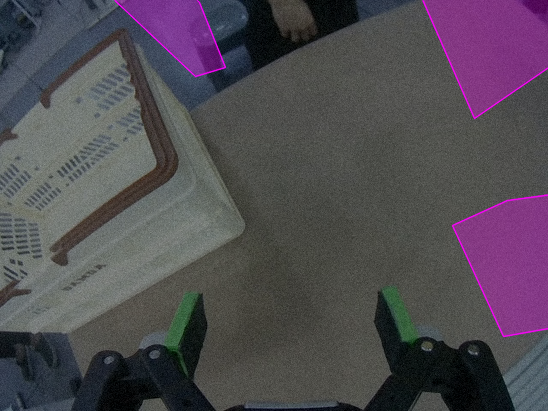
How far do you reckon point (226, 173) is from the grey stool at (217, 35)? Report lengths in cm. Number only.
102.5

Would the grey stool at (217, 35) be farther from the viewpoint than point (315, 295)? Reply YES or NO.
YES

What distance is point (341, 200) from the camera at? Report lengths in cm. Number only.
40.4

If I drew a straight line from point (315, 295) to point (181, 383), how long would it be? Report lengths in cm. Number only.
31.2

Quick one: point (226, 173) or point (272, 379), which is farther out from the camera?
point (226, 173)

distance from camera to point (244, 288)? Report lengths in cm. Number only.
39.5

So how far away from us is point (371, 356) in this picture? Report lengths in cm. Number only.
34.0

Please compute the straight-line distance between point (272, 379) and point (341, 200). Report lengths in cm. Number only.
24.9

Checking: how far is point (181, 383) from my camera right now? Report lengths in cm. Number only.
7.9

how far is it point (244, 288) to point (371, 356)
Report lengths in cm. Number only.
18.4

